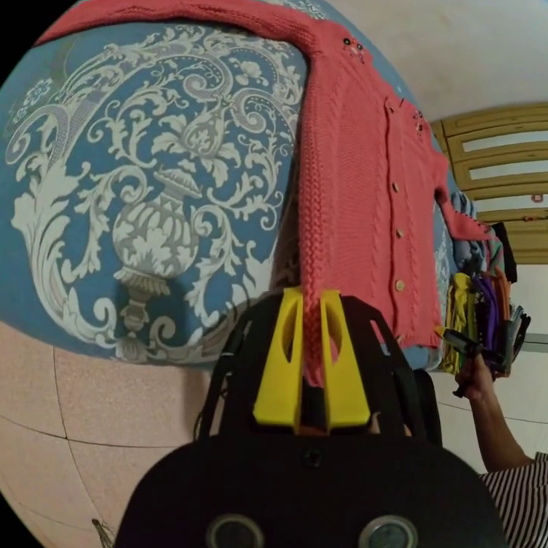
1. Find the distance between the point at x=252, y=218 and the camera. A rough figure will do. Reply in plain English.
22 cm or so.
2. Which object has the greater depth, the point at x=454, y=221 or the point at x=128, y=290? Reply in plain English.
The point at x=454, y=221 is more distant.
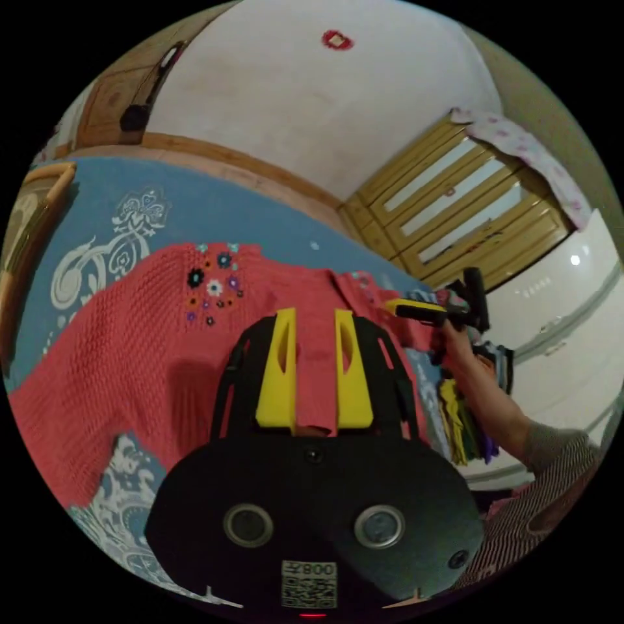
3. Find the distance between the point at x=247, y=207 and the camera. A rough figure will do. Reply in plain English.
35 cm or so.
4. Which object has the greater depth, the point at x=372, y=178 or the point at x=166, y=210? Reply in plain English.
The point at x=372, y=178 is more distant.
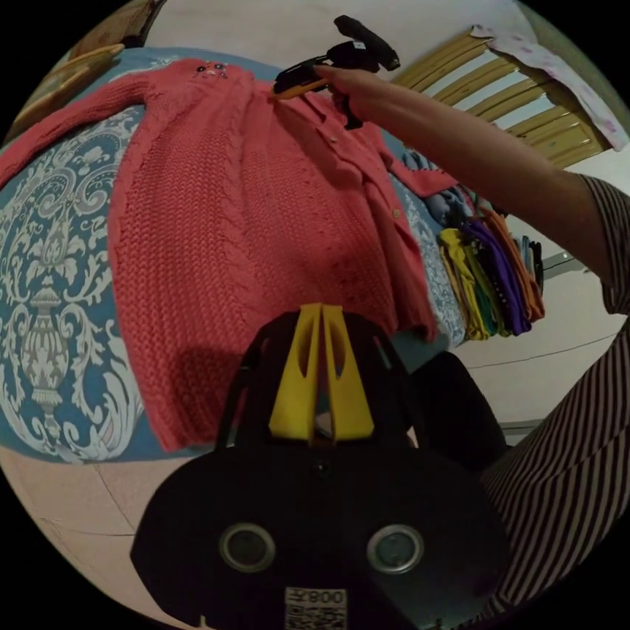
5. Find the distance between the point at x=428, y=473 and the camera. A rough figure will do. Reply in plain English.
4 cm or so.
6. Which object has the greater depth, the point at x=492, y=365 or the point at x=449, y=244? Reply in plain English.
The point at x=492, y=365 is more distant.
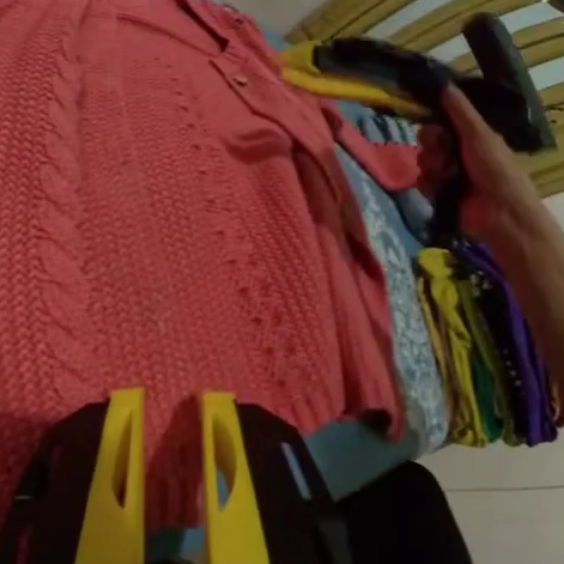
7. Find the distance between the point at x=402, y=241 and the camera. A rough figure will do. Reply in plain English.
75 cm or so.
8. Which object has the greater depth, the point at x=406, y=309 or the point at x=347, y=365? Reply in plain English.
The point at x=406, y=309 is more distant.
